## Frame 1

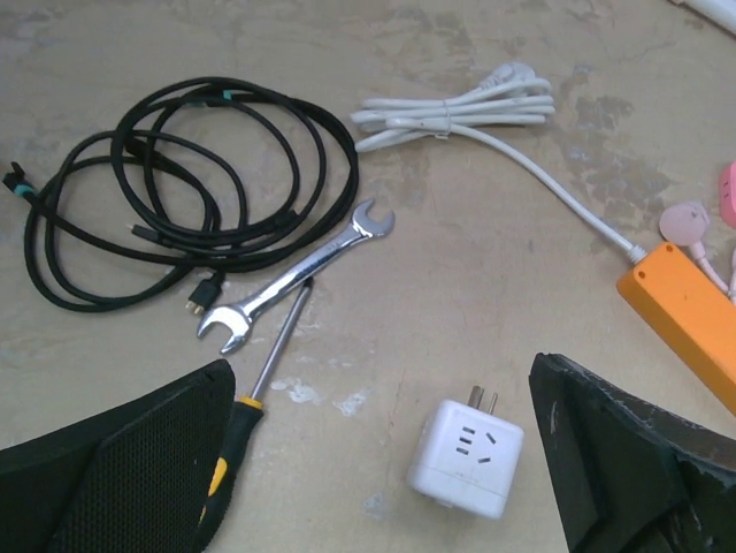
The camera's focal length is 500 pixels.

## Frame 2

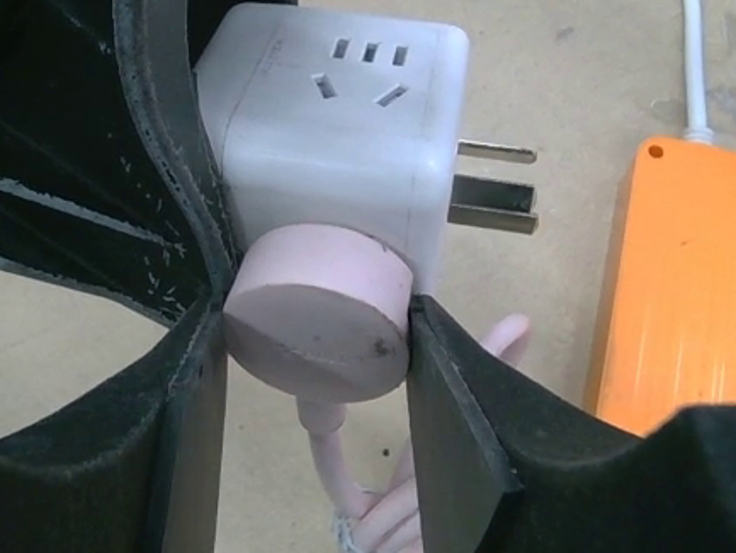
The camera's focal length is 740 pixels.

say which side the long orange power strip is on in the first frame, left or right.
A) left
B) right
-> B
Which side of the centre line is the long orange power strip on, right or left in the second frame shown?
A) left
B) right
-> B
